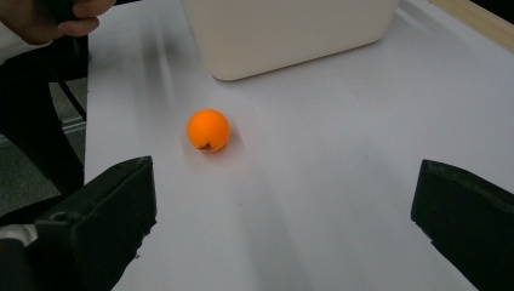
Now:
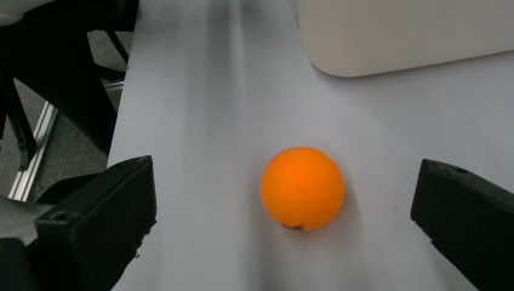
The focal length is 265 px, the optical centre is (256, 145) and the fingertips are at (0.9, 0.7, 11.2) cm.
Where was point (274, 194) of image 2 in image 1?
[192, 131]
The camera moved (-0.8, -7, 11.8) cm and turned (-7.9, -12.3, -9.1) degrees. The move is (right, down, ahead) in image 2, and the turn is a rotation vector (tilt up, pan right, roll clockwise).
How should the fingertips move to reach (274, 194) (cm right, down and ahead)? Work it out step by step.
In image 1: (192, 131)
Lens distortion: small
Without the rotation = (192, 131) rotated by (7.9, 12.3, 9.1) degrees = (255, 89)
Parallax in y = 89 − 194 = -105 px
Pixels from centre = 89 − 145 = -56 px
Depth = (focal length × move down − pixels from centre × move ahead) ÷ parallax = (265 × (-7) − (-56) × 11.8) ÷ (-105) = (-1855 − (-660.8)) ÷ (-105) = -1194.2 ÷ (-105) = 11.4 cm
Right of the camera = (x − centre x) × depth ÷ focal length = (274 − 256) × 11.4 ÷ 265 = 0.8 cm
Down from the camera = (y − centre y) × depth ÷ focal length = (194 − 145) × 11.4 ÷ 265 = 2.1 cm
From the fingertips = (right, down, depth) − fingertips = (0.8, 2.1, 11.4) − (0.9, 0.7, 11.2) = (-0.1, 1.4, 0.2) cm
If I closed now, would that point be between the fingertips? maybe
